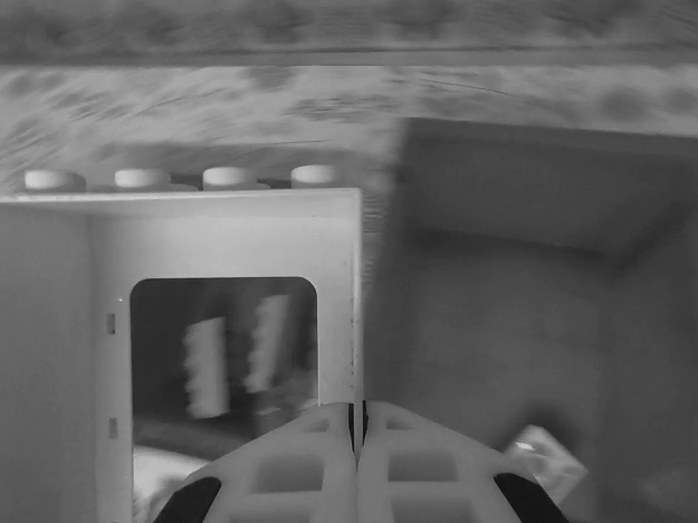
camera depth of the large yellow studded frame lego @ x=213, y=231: 0.119 meters
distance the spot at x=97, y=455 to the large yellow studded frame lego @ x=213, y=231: 0.074 meters
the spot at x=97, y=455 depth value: 0.126 meters
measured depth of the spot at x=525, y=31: 0.381 meters
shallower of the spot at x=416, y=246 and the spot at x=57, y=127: the spot at x=416, y=246
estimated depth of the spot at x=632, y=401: 0.227 meters
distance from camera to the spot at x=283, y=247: 0.118 meters
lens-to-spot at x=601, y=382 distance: 0.269 meters
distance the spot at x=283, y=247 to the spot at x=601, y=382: 0.245 meters
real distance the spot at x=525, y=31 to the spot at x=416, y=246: 0.229 meters
